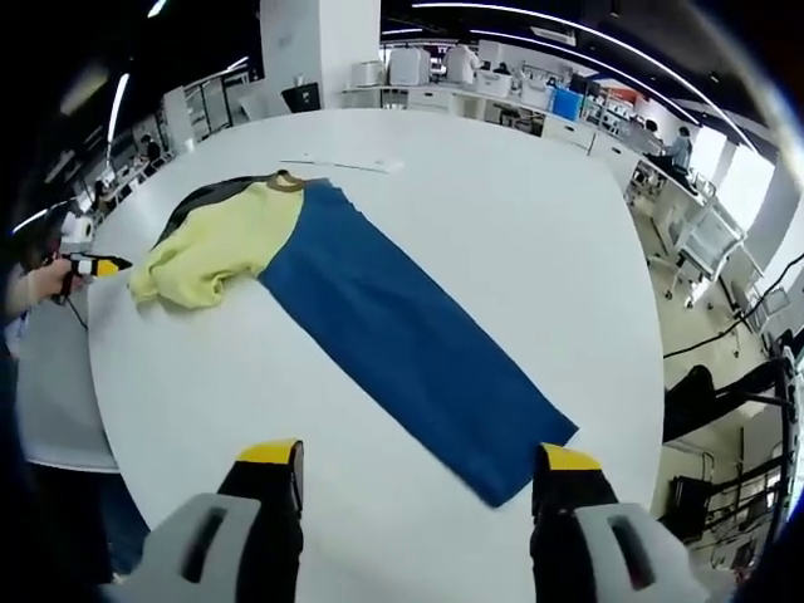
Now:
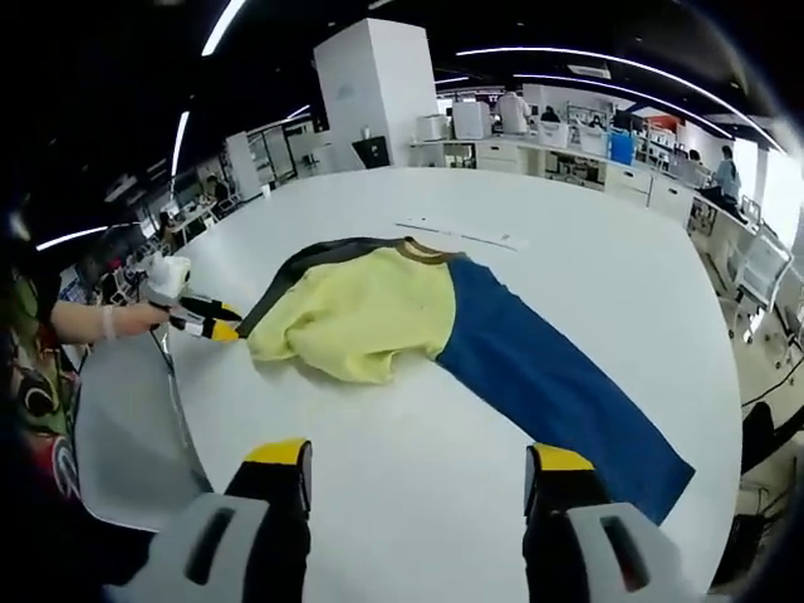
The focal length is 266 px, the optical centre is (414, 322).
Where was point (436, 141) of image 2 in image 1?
[370, 87]
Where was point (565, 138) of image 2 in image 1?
[506, 89]
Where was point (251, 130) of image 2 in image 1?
[189, 83]
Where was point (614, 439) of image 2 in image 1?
[440, 366]
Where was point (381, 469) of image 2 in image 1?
[197, 385]
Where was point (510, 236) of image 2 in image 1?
[386, 160]
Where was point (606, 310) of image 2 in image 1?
[469, 227]
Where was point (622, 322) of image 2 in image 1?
[488, 239]
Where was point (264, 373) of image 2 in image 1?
[141, 312]
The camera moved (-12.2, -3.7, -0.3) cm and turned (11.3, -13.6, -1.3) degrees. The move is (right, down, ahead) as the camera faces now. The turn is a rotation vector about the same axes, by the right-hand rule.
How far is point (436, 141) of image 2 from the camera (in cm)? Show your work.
Same point in image 1: (370, 87)
Lens distortion: too large to triangulate
Estimated depth: about 216.5 cm
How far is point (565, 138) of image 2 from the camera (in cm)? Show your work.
Same point in image 1: (506, 89)
Lens distortion: too large to triangulate
Estimated depth: about 149.1 cm
